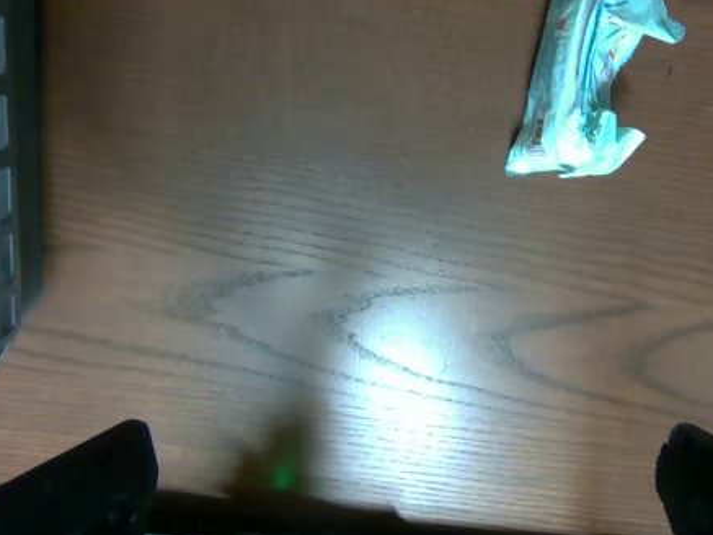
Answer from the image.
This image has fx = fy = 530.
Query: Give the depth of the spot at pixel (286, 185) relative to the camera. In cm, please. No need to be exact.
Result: 33
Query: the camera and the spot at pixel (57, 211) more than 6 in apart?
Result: yes
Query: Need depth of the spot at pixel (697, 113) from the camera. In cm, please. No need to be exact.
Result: 29
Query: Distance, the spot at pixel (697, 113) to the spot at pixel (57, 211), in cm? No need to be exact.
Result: 39
